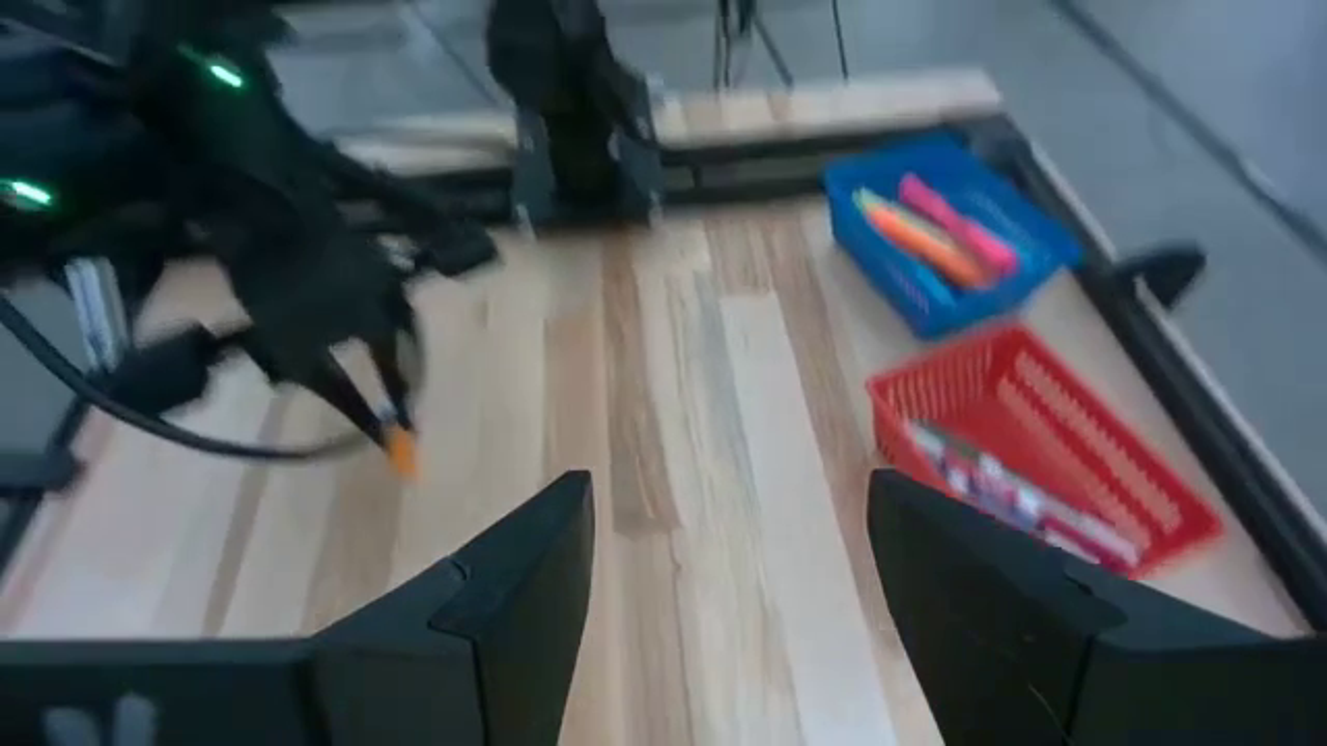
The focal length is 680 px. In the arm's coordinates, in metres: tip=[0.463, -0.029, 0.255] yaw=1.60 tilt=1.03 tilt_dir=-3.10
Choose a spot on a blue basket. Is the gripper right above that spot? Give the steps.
Blue basket: at (938, 307)
Going straight down, the gripper lands: below the image
Error right in the image ≈ 0.166 m
Error up in the image ≈ 0.259 m
Image right, in the arm's axes = (cos(yaw), sin(yaw)) = (cos(1.60), sin(1.60)) = (-0.029, 1.000)
Image up, in the arm's axes = (-sin(yaw), cos(yaw)) = (-1.000, -0.029)
Move = error right * image right + error up * image up = 0.166 * (-0.029, 1.000) + 0.259 * (-1.000, -0.029) = (-0.264, 0.158) m
New position = tip + move = (0.463, -0.029) + (-0.264, 0.158) = (0.199, 0.129) m
Length of the move = sqrt((-0.264)^2 + 0.158^2) = 0.308 m
Lined up (within 0.02 m)? 0.308 >= 0.02, so no
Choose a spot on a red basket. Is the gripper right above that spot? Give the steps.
Red basket: at (987, 386)
Going straight down, the gripper lands: below the image
Error right in the image ≈ 0.192 m
Error up in the image ≈ 0.211 m
Image right, in the arm's axes = (cos(yaw), sin(yaw)) = (cos(1.60), sin(1.60)) = (-0.029, 1.000)
Image up, in the arm's axes = (-sin(yaw), cos(yaw)) = (-1.000, -0.029)
Move = error right * image right + error up * image up = 0.192 * (-0.029, 1.000) + 0.211 * (-1.000, -0.029) = (-0.217, 0.186) m
New position = tip + move = (0.463, -0.029) + (-0.217, 0.186) = (0.246, 0.157) m
Length of the move = sqrt((-0.217)^2 + 0.186^2) = 0.286 m
Lined up (within 0.02 m)? 0.286 >= 0.02, so no
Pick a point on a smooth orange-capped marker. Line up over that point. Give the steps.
Smooth orange-capped marker: at (403, 454)
Going straight down, the gripper lands: below the image
Error right in the image ≈ -0.166 m
Error up in the image ≈ 0.152 m
Image right, in the arm's axes = (cos(yaw), sin(yaw)) = (cos(1.60), sin(1.60)) = (-0.029, 1.000)
Image up, in the arm's axes = (-sin(yaw), cos(yaw)) = (-1.000, -0.029)
Move = error right * image right + error up * image up = -0.166 * (-0.029, 1.000) + 0.152 * (-1.000, -0.029) = (-0.147, -0.170) m
New position = tip + move = (0.463, -0.029) + (-0.147, -0.170) = (0.316, -0.199) m
Length of the move = sqrt((-0.147)^2 + (-0.170)^2) = 0.225 m
Lined up before the move (within 0.02 m)? 0.225 >= 0.02, so no
